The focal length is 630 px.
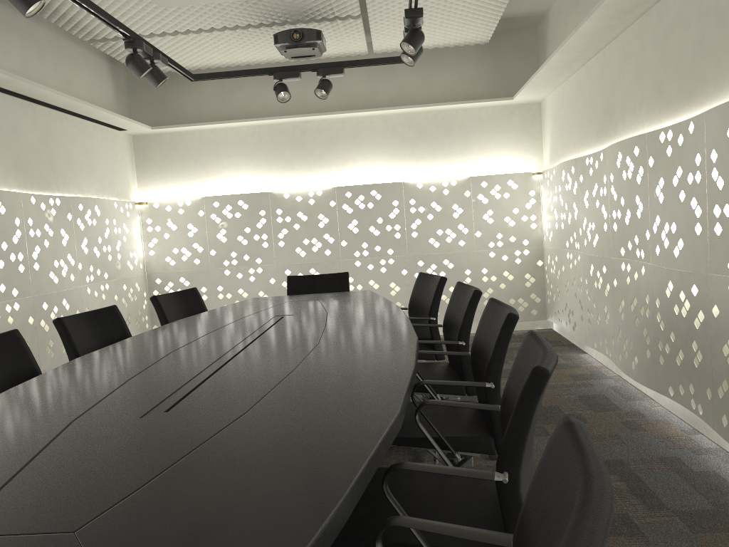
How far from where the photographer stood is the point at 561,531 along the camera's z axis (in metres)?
0.67

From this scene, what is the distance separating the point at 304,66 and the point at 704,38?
2.31 metres

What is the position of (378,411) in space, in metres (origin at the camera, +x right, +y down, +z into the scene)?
(0.03, 0.30, 1.36)

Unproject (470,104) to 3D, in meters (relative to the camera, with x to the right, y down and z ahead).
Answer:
(0.91, -1.45, 5.42)

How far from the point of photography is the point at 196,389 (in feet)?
5.50

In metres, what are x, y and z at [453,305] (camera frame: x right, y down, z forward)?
(0.42, 0.15, 2.95)

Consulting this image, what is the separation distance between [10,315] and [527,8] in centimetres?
433

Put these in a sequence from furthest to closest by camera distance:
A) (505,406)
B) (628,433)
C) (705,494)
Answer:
(628,433) → (705,494) → (505,406)

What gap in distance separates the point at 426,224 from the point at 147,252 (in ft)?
8.34

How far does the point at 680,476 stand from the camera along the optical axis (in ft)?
8.02

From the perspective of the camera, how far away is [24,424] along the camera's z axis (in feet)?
4.75

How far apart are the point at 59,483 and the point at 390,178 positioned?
4.84 metres

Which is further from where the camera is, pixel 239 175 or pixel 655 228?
pixel 239 175

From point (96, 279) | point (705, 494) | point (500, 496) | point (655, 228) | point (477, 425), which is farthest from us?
point (96, 279)

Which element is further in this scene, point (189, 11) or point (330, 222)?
point (330, 222)

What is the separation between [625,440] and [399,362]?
5.19 ft

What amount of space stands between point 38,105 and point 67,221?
0.81 meters

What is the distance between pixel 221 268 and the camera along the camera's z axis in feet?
18.8

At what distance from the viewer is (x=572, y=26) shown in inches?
177

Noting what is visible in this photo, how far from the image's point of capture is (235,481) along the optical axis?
103 centimetres

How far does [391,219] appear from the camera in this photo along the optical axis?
5587mm

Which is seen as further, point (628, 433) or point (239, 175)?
point (239, 175)

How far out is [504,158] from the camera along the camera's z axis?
5.63 meters
